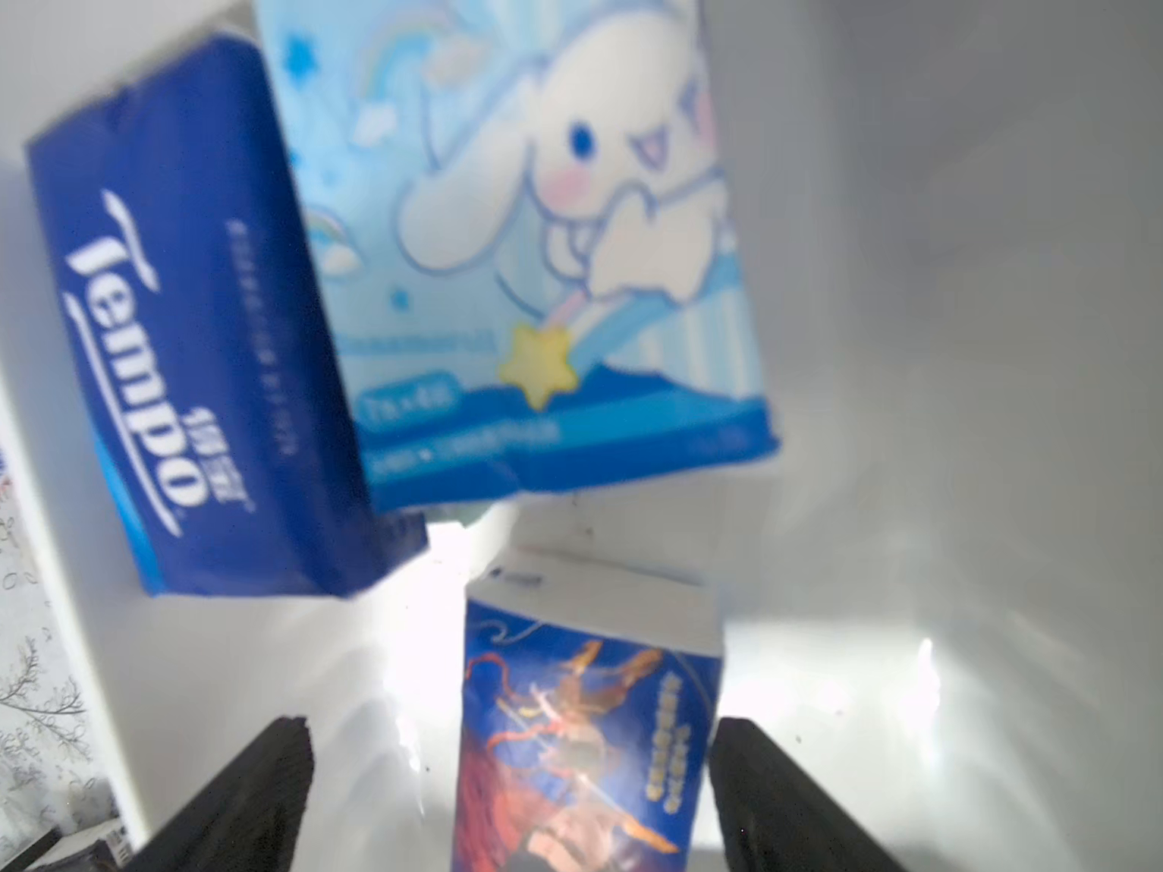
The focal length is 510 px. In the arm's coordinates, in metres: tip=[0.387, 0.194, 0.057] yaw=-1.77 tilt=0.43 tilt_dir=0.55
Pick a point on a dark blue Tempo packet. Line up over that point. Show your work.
Dark blue Tempo packet: pixel (206, 331)
Spot straight below the gripper: (521, 728)
Offset right in the image ~ -0.036 m
Offset up in the image ~ 0.069 m
Image right, in the arm's axes = (cos(yaw), sin(yaw)) = (cos(-1.77), sin(-1.77)) = (-0.198, -0.980)
Image up, in the arm's axes = (-sin(yaw), cos(yaw)) = (0.980, -0.198)
Move = offset right * image right + offset up * image up = -0.036 * (-0.198, -0.980) + 0.069 * (0.980, -0.198) = (0.075, 0.022) m
New position = tip + move = (0.387, 0.194) + (0.075, 0.022) = (0.462, 0.216) m
Distance to move = sqrt(0.075**2 + 0.022**2) = 0.078 m
Lined up before the move (within 0.02 m)? 0.078 >= 0.02, so no
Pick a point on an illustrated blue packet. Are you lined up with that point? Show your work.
Illustrated blue packet: pixel (577, 750)
Spot straight below the gripper: (521, 728)
Offset right in the image ~ 0.012 m
Offset up in the image ~ -0.002 m
Image right, in the arm's axes = (cos(yaw), sin(yaw)) = (cos(-1.77), sin(-1.77)) = (-0.198, -0.980)
Image up, in the arm's axes = (-sin(yaw), cos(yaw)) = (0.980, -0.198)
Move = offset right * image right + offset up * image up = 0.012 * (-0.198, -0.980) + (-0.002) * (0.980, -0.198) = (-0.004, -0.011) m
New position = tip + move = (0.387, 0.194) + (-0.004, -0.011) = (0.383, 0.183) m
Distance to move = sqrt((-0.004)**2 + (-0.011)**2) = 0.012 m
Lined up (within 0.02 m)? 0.012 < 0.02, so yes
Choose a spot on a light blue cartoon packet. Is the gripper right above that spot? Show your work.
Light blue cartoon packet: pixel (539, 259)
Spot straight below the gripper: (521, 728)
Offset right in the image ~ 0.011 m
Offset up in the image ~ 0.076 m
Image right, in the arm's axes = (cos(yaw), sin(yaw)) = (cos(-1.77), sin(-1.77)) = (-0.198, -0.980)
Image up, in the arm's axes = (-sin(yaw), cos(yaw)) = (0.980, -0.198)
Move = offset right * image right + offset up * image up = 0.011 * (-0.198, -0.980) + 0.076 * (0.980, -0.198) = (0.072, -0.026) m
New position = tip + move = (0.387, 0.194) + (0.072, -0.026) = (0.459, 0.168) m
Distance to move = sqrt(0.072**2 + (-0.026)**2) = 0.077 m
Lined up (within 0.02 m)? 0.077 >= 0.02, so no
